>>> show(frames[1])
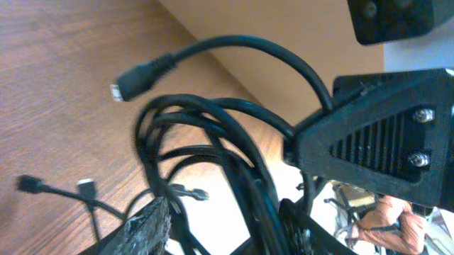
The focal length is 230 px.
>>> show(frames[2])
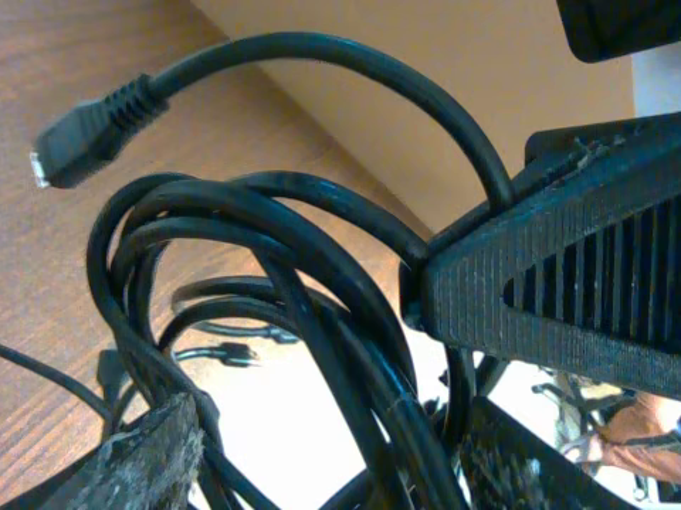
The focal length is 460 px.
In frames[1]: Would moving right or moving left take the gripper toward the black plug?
left
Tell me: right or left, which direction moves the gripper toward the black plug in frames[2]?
left
